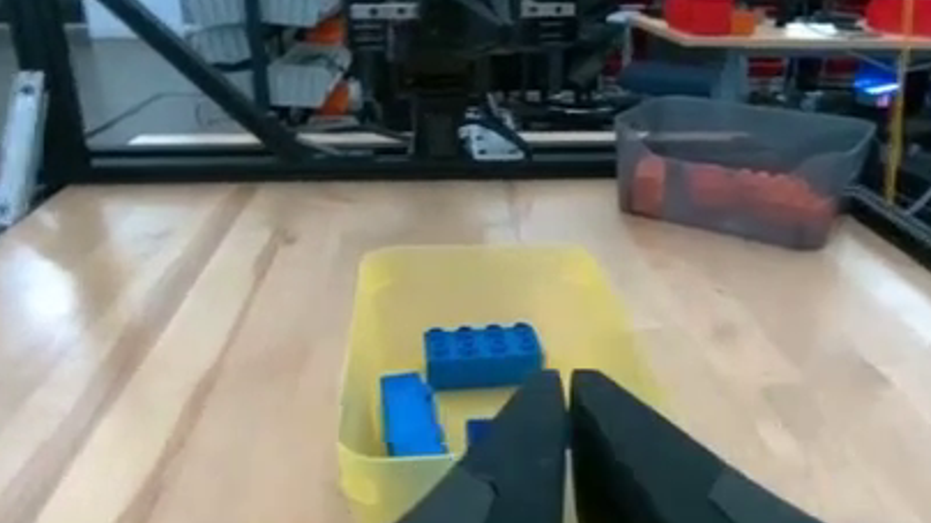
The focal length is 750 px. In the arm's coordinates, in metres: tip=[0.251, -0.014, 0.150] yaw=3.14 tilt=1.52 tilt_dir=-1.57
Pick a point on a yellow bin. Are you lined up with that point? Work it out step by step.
Yellow bin: pixel (427, 286)
Spot straight below the gripper: below the picture
Offset right in the picture ≈ -0.044 m
Offset up in the picture ≈ 0.282 m
Picture right, in the arm's axes = (cos(yaw), sin(yaw)) = (cos(3.14), sin(3.14)) = (-1.000, 0.002)
Picture up, in the arm's axes = (-sin(yaw), cos(yaw)) = (-0.002, -1.000)
Move = offset right * picture right + offset up * picture up = -0.044 * (-1.000, 0.002) + 0.282 * (-0.002, -1.000) = (0.043, -0.282) m
Goal = tip + move = (0.251, -0.014) + (0.043, -0.282) = (0.294, -0.296) m
Length of the move = sqrt(0.043^2 + (-0.282)^2) = 0.285 m
Lined up (within 0.02 m)? 0.285 >= 0.02, so no
